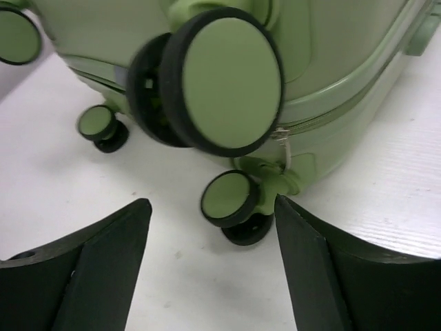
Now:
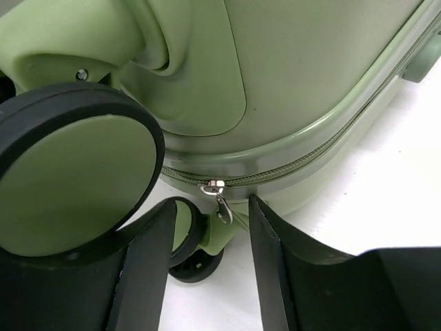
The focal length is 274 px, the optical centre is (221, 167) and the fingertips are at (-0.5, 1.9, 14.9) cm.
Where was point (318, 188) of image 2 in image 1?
[351, 146]
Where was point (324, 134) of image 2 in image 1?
[359, 81]
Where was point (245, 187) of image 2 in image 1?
[303, 133]
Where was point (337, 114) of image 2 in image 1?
[367, 66]
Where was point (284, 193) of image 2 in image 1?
[328, 143]
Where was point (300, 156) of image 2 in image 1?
[343, 101]
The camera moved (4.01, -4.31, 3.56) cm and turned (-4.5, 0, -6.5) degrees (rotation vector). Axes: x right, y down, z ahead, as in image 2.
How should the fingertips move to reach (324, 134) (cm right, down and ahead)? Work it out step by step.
Match in image 1: (359, 81)
Lens distortion: small
Corrected for the turn = (359, 81) rotated by (4.5, 0, 6.5) degrees = (373, 74)
Shift in y = 74 - 134 = -60 px
Pixels from centre = 74 - 167 = -93 px
Depth = (focal length · move down - pixels from centre · move ahead) / shift = (274 · (-4.31) - (-93) · 3.56) / (-60) = (-1180.94 - (-331.08)) / (-60) = -849.86 / (-60) = 14.2 cm
Right of the camera = (x - centre x) · depth / focal length = (324 - 221) · 14.2 / 274 = 5.3 cm
Down from the camera = (y - centre y) · depth / focal length = (134 - 167) · 14.2 / 274 = -1.7 cm
From the fingertips = (right, down, depth) - fingertips = (5.3, -1.7, 14.2) - (-0.5, 1.9, 14.9) = (5.8, -3.6, -0.7) cm
Would closing now pinch that exact spot? no
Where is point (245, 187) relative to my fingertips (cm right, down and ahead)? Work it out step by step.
Match in image 1: (303, 133)
Lens distortion: small
Corrected for the turn = (303, 133) rotated by (4.5, 0, 6.5) degrees = (309, 121)
Shift in y = 121 - 187 = -66 px
Pixels from centre = 121 - 167 = -46 px
Depth = (focal length · move down - pixels from centre · move ahead) / shift = (274 · (-4.31) - (-46) · 3.56) / (-66) = (-1180.94 - (-163.76)) / (-66) = -1017.18 / (-66) = 15.4 cm
Right of the camera = (x - centre x) · depth / focal length = (245 - 221) · 15.4 / 274 = 1.3 cm
Down from the camera = (y - centre y) · depth / focal length = (187 - 167) · 15.4 / 274 = 1.1 cm
From the fingertips = (right, down, depth) - fingertips = (1.3, 1.1, 15.4) - (-0.5, 1.9, 14.9) = (1.8, -0.8, 0.5) cm
Would closing now pinch that exact spot? maybe
